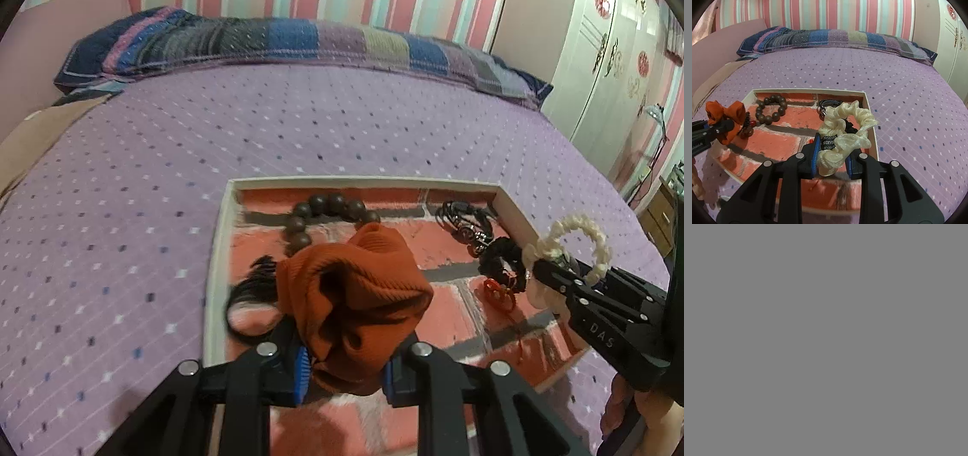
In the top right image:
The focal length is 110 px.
the spot at (794, 83) z distance from camera - 13 inches
depth of the purple bedspread at (907, 103) - 10 inches
camera depth of the spot at (777, 33) - 38 inches
point-to-point distance the purple bedspread at (907, 103)–the small black woven label at (828, 142) - 11 inches
the spot at (823, 187) camera depth - 5 inches
